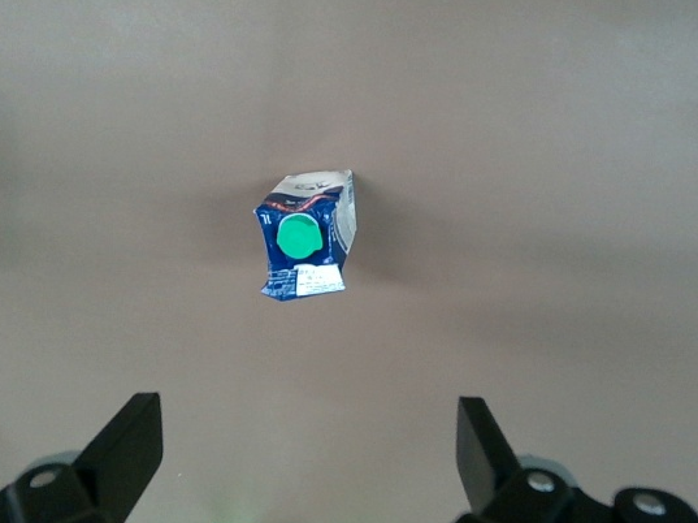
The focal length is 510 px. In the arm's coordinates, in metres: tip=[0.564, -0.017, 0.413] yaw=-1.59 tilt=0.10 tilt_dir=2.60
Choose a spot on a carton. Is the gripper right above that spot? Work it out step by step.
Carton: pixel (307, 238)
Where the gripper would land: (350, 214)
Error right in the picture ≈ -0.028 m
Error up in the picture ≈ 0.005 m, after correcting for the viewing angle (in raw pixels, the point is below the landing spot)
Picture right, in the arm's axes = (cos(yaw), sin(yaw)) = (cos(-1.59), sin(-1.59)) = (-0.019, -1.000)
Picture up, in the arm's axes = (-sin(yaw), cos(yaw)) = (1.000, -0.019)
Move = error right × picture right + error up × picture up = -0.028 × (-0.019, -1.000) + 0.005 × (1.000, -0.019) = (0.006, 0.028) m
Goal = tip + move = (0.564, -0.017) + (0.006, 0.028) = (0.570, 0.011) m
Distance to move = √(0.006² + 0.028²) = 0.029 m
Lined up (within 0.02 m)? 0.029 ≥ 0.02, so no
